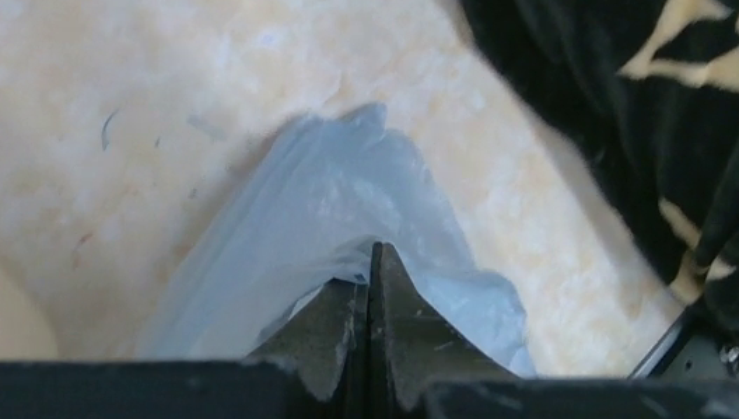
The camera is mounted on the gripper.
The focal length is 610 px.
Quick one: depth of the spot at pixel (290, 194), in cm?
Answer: 36.7 cm.
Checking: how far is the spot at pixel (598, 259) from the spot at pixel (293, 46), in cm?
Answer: 27.6 cm.
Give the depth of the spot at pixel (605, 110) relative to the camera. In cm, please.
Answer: 41.2 cm.
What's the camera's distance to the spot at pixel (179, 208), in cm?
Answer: 34.8 cm.
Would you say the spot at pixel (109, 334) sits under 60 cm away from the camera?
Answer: Yes.
